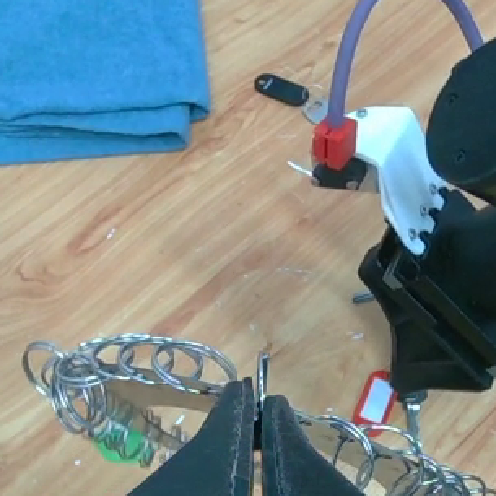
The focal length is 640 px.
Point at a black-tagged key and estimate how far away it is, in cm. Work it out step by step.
Location: (283, 90)
Opposite edges: (256, 79), (307, 100)
Size in the image = sqrt((307 - 256)^2 + (100 - 79)^2) = 55 px
Actual size: about 4.7 cm
Distance from the camera = focal length * actual size / size in the image = 640 * 4.7 / 55 = 54.7 cm
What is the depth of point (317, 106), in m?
0.53
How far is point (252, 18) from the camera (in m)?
0.56
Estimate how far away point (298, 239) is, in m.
0.48
